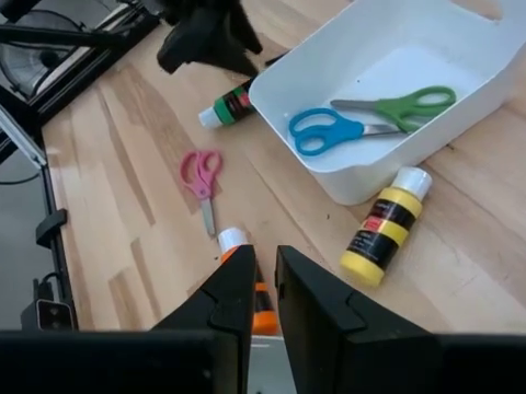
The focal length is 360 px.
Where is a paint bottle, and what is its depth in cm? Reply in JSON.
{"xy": [397, 209], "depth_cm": 27.5}
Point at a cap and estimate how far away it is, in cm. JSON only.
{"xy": [413, 180], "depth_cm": 28.2}
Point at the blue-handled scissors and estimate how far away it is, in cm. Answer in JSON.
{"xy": [345, 130], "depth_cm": 35.0}
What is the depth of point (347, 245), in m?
0.312
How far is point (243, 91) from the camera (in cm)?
41.4
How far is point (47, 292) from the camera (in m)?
0.423
